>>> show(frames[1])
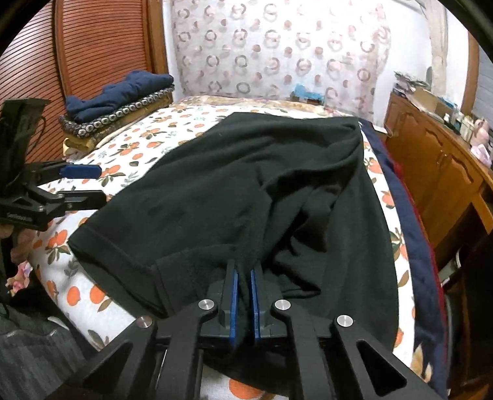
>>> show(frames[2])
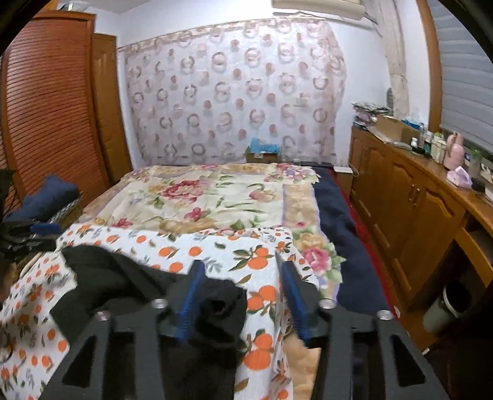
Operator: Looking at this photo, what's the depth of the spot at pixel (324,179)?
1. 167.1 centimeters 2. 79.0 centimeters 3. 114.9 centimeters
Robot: 3. 114.9 centimeters
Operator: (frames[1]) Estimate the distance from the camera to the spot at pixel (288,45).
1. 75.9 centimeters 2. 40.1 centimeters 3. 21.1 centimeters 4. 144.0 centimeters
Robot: 4. 144.0 centimeters
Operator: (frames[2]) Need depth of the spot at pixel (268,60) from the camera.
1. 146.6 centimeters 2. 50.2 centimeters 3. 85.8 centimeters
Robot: 1. 146.6 centimeters
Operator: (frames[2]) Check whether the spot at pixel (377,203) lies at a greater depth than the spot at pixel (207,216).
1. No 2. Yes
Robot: 2. Yes
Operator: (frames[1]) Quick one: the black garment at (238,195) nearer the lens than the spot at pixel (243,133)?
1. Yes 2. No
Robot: 1. Yes
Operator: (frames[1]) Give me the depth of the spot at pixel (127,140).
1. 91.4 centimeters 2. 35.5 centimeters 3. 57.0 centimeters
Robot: 2. 35.5 centimeters
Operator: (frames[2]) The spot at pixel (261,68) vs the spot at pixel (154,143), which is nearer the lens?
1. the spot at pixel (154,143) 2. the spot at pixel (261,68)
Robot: 2. the spot at pixel (261,68)
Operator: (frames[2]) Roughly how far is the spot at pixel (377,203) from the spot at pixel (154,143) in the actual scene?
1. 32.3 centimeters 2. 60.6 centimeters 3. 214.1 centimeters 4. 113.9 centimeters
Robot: 3. 214.1 centimeters
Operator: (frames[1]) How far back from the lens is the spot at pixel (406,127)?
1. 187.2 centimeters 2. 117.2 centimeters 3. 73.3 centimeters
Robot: 2. 117.2 centimeters
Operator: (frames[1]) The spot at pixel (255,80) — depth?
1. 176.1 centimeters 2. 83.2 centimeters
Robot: 1. 176.1 centimeters
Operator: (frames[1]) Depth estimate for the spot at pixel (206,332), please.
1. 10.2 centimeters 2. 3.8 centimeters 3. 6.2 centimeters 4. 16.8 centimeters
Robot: 3. 6.2 centimeters
